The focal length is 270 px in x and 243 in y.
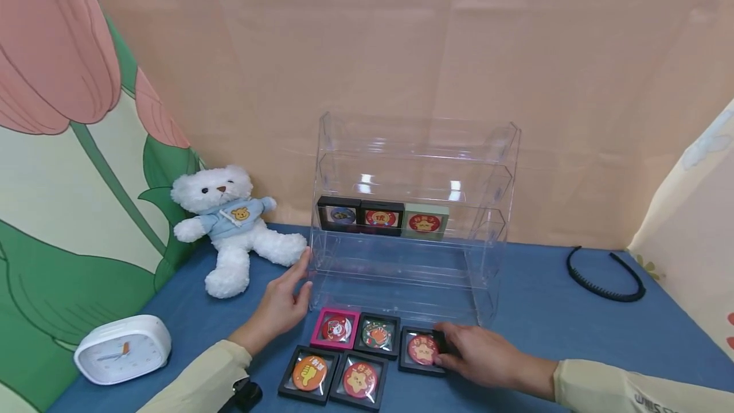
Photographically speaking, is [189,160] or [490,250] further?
[189,160]

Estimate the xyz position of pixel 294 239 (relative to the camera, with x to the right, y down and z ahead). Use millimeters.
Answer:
(-163, 78, 570)

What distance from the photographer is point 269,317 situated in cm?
38.0

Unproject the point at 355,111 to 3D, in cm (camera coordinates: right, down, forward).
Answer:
(-2.9, -18.8, 48.6)

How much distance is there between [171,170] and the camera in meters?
0.562

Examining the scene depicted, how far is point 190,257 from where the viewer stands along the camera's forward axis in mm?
607

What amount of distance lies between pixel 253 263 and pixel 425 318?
37.1cm

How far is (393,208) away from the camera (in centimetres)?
44.0

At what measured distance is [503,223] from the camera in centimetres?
42.6

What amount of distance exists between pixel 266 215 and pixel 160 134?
11.75 inches

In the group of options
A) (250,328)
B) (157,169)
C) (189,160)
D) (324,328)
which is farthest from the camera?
(189,160)

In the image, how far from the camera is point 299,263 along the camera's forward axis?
0.434m

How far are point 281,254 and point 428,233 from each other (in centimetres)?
31.2

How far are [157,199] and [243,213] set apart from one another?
163 mm

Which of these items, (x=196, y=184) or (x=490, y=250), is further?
(x=196, y=184)

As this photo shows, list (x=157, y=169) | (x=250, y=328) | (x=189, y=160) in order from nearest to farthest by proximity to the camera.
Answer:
(x=250, y=328)
(x=157, y=169)
(x=189, y=160)

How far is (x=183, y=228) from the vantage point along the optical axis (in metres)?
0.525

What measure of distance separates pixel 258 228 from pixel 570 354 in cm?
62.8

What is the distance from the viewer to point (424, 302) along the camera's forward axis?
1.704ft

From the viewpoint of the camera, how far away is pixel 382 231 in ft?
1.594

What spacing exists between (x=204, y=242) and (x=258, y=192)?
18.0 centimetres

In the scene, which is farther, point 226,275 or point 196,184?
point 196,184

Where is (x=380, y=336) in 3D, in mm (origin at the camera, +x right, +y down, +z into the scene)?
(15, 242, 454)
